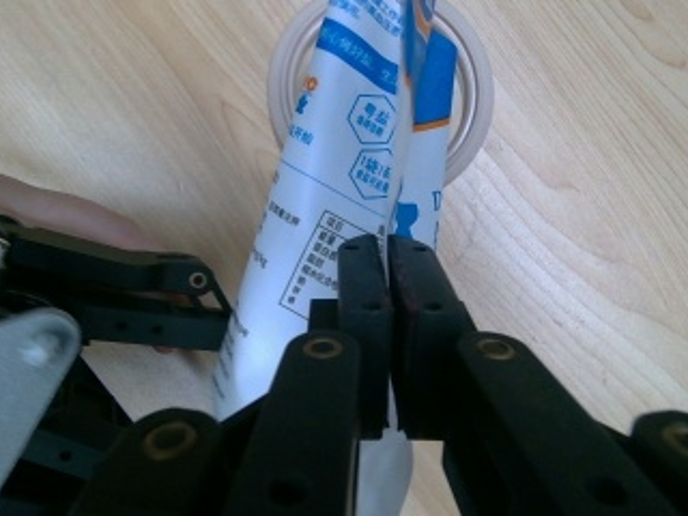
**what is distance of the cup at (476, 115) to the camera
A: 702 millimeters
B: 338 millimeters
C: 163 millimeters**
C: 163 millimeters

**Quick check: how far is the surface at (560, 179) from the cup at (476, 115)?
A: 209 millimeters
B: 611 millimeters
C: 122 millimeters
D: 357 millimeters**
C: 122 millimeters

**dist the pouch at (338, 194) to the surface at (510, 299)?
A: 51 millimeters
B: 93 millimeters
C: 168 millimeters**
C: 168 millimeters

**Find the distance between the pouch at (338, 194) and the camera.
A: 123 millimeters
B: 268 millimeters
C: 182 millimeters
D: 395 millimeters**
A: 123 millimeters

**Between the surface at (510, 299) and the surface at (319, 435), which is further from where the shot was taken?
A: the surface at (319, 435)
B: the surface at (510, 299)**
B: the surface at (510, 299)

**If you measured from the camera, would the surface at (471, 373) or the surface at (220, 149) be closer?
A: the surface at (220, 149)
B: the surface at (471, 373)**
B: the surface at (471, 373)

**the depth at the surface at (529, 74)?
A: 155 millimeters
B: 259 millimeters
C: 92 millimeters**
B: 259 millimeters

